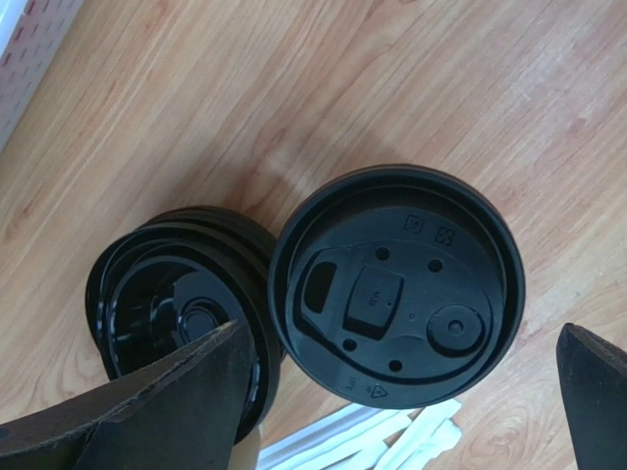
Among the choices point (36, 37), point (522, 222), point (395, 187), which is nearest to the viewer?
point (395, 187)

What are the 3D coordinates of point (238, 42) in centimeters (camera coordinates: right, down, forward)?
(-3.3, -8.8, 26.5)

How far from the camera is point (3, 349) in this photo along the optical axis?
0.335m

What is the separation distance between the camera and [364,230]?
6.62 inches

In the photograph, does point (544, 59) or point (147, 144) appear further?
point (147, 144)

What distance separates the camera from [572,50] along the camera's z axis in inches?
9.30

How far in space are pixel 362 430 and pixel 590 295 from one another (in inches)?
5.70

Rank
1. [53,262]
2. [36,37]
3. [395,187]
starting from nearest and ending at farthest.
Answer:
[395,187]
[36,37]
[53,262]

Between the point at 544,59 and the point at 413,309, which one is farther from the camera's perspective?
the point at 544,59

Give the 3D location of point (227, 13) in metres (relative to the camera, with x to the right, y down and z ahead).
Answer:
(-0.037, -0.100, 0.263)

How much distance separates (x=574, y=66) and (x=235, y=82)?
0.158 meters

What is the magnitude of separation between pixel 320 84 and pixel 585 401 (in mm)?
192

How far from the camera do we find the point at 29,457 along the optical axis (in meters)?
0.067

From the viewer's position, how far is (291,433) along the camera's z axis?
12.49 inches

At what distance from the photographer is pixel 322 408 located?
30.9cm

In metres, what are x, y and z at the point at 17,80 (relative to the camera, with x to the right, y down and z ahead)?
(-0.117, -0.062, 0.245)

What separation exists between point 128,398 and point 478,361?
0.381ft

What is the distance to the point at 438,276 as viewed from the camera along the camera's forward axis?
17.0 cm

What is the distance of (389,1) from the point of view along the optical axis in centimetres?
24.7

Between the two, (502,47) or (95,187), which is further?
(95,187)

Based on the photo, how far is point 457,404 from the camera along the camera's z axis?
292mm

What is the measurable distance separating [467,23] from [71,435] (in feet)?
0.753

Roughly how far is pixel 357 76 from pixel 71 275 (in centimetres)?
18.4
